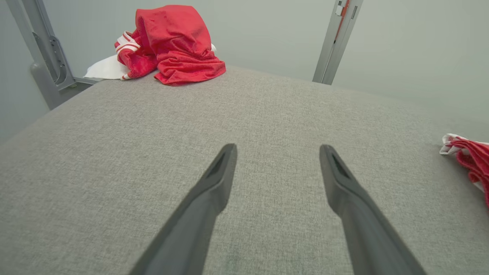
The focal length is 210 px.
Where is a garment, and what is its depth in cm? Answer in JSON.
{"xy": [167, 46], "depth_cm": 33.3}
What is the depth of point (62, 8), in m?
0.67
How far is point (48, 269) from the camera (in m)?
0.13
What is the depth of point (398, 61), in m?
0.68
